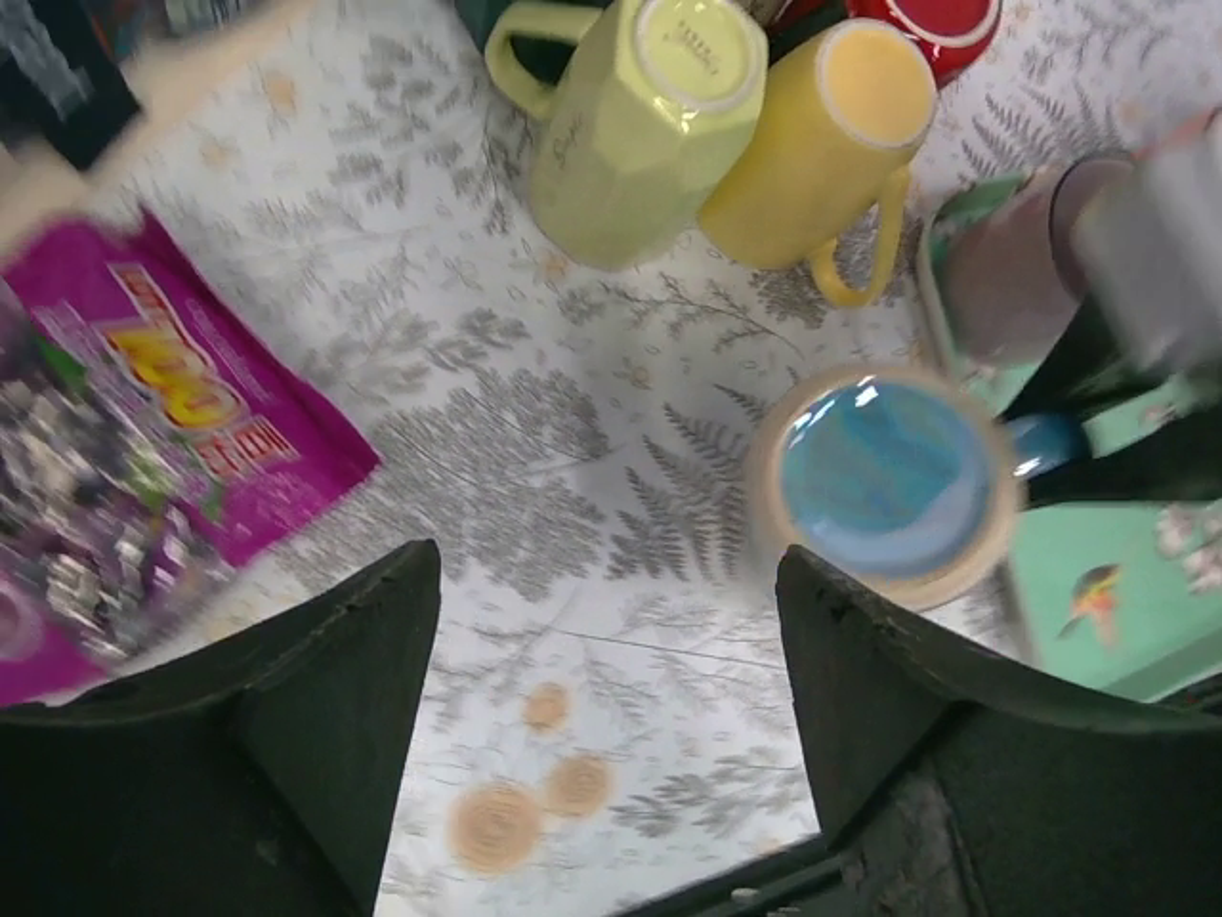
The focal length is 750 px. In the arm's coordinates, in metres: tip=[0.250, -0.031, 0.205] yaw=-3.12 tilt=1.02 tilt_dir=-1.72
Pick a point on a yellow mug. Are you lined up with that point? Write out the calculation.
Yellow mug: pixel (850, 100)
Going straight down, the gripper lands at: (486, 562)
Offset right in the image ≈ 0.121 m
Offset up in the image ≈ 0.180 m
Image right, in the arm's axes = (cos(yaw), sin(yaw)) = (cos(-3.12), sin(-3.12)) = (-1.000, -0.022)
Image up, in the arm's axes = (-sin(yaw), cos(yaw)) = (0.022, -1.000)
Move = offset right * image right + offset up * image up = 0.121 * (-1.000, -0.022) + 0.180 * (0.022, -1.000) = (-0.117, -0.183) m
New position = tip + move = (0.250, -0.031) + (-0.117, -0.183) = (0.133, -0.214) m
Length of the move = sqrt((-0.117)^2 + (-0.183)^2) = 0.217 m
Lined up (within 0.02 m)? 0.217 >= 0.02, so no
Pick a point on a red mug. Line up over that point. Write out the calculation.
Red mug: pixel (951, 33)
Going straight down, the gripper lands at: (486, 562)
Offset right in the image ≈ 0.186 m
Offset up in the image ≈ 0.236 m
Image right, in the arm's axes = (cos(yaw), sin(yaw)) = (cos(-3.12), sin(-3.12)) = (-1.000, -0.022)
Image up, in the arm's axes = (-sin(yaw), cos(yaw)) = (0.022, -1.000)
Move = offset right * image right + offset up * image up = 0.186 * (-1.000, -0.022) + 0.236 * (0.022, -1.000) = (-0.181, -0.240) m
New position = tip + move = (0.250, -0.031) + (-0.181, -0.240) = (0.069, -0.271) m
Length of the move = sqrt((-0.181)^2 + (-0.240)^2) = 0.301 m
Lined up before the move (within 0.02 m)? 0.301 >= 0.02, so no
